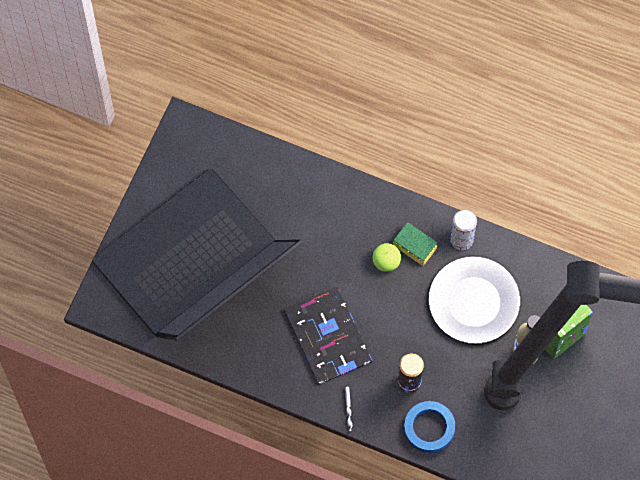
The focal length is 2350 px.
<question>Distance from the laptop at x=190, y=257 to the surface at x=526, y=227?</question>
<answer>1.20 metres</answer>
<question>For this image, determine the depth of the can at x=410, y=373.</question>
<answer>5.17 metres</answer>
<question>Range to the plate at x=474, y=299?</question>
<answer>5.37 metres</answer>
